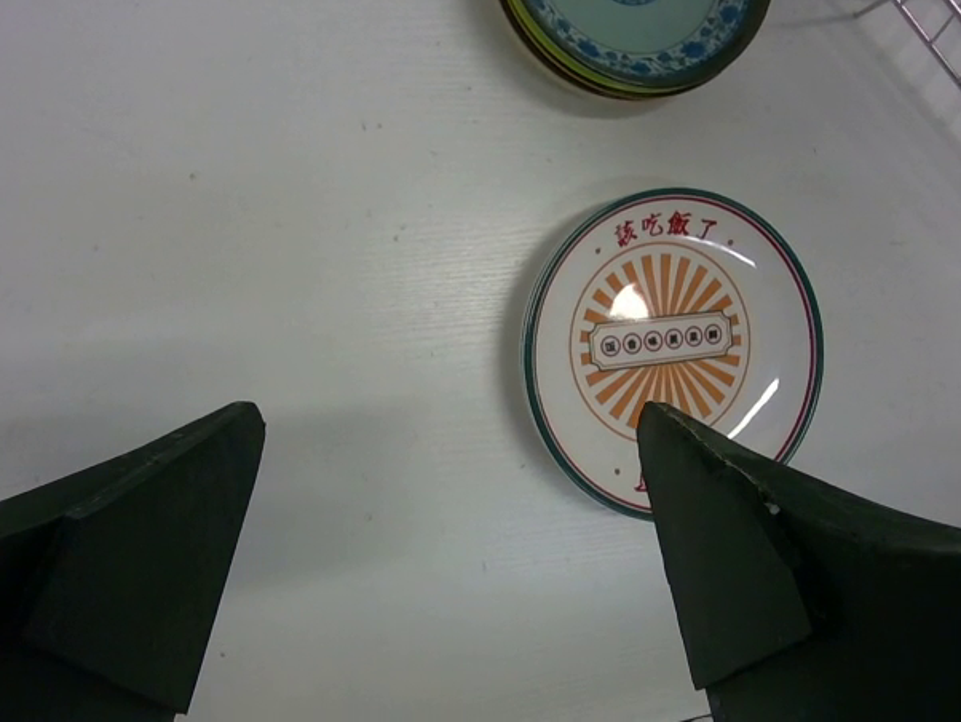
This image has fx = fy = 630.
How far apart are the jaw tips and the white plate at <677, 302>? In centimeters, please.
Roughly 23cm
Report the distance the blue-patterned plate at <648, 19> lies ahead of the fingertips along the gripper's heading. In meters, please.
Roughly 0.25m
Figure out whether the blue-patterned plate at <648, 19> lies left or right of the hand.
Right
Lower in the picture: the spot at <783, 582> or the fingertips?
The spot at <783, 582>
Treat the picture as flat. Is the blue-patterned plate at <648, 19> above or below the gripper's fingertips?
Above
